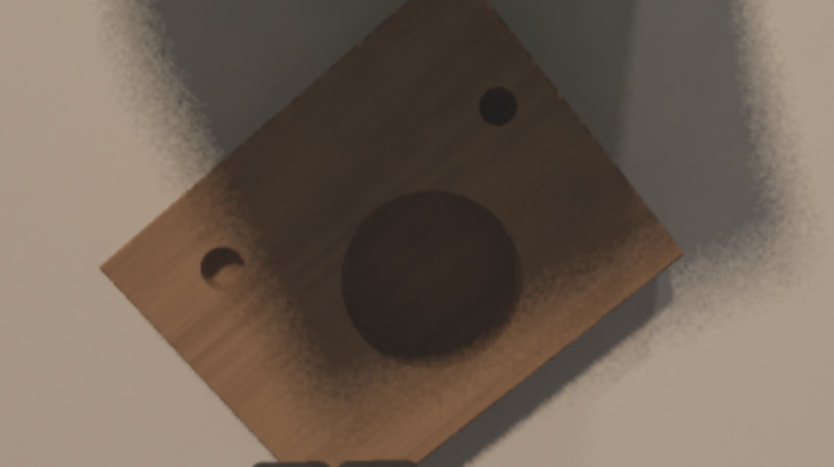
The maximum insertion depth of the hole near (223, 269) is 0.004 m.
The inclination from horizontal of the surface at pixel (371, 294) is 0°.
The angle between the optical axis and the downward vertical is 8°.
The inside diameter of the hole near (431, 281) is 0.027 m.
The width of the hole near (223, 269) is 0.007 m.
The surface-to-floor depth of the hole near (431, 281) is 0.011 m.
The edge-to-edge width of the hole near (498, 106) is 0.005 m.
